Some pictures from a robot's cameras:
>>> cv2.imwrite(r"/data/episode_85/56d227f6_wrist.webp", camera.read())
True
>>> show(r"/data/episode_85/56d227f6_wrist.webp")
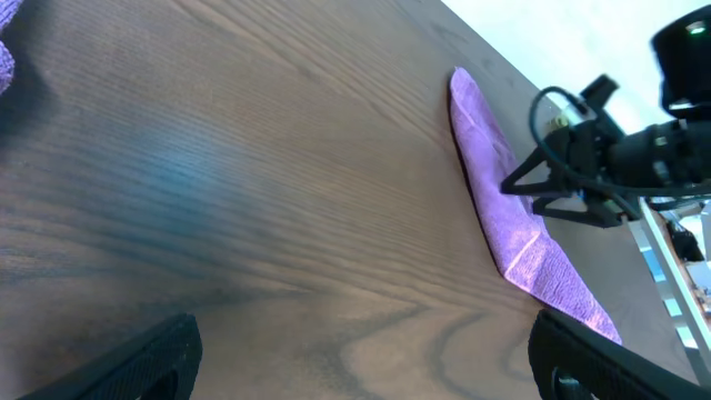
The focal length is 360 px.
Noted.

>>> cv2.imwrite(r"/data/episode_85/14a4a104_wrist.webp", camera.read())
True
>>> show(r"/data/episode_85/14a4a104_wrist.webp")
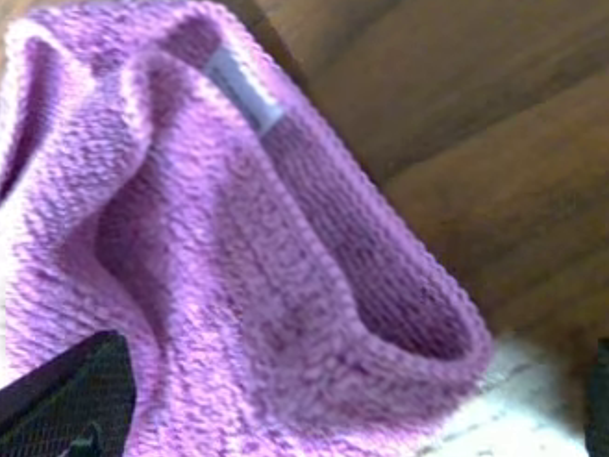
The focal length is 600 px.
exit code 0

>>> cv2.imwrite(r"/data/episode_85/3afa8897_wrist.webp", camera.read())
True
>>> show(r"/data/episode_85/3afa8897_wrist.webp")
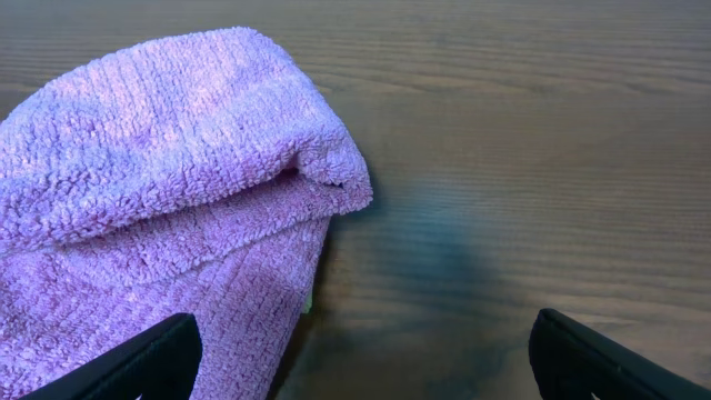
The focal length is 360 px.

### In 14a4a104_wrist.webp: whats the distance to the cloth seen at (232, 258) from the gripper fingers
3.0 cm

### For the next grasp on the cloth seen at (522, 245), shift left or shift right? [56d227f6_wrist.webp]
right

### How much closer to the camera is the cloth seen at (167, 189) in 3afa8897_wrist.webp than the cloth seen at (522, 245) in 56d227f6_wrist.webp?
24.5 cm

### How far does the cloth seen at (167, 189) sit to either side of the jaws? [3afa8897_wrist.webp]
left by 7.6 cm

